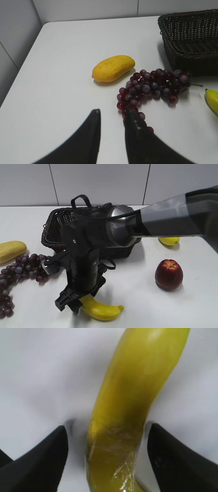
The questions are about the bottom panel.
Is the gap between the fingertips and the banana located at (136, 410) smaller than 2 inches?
yes
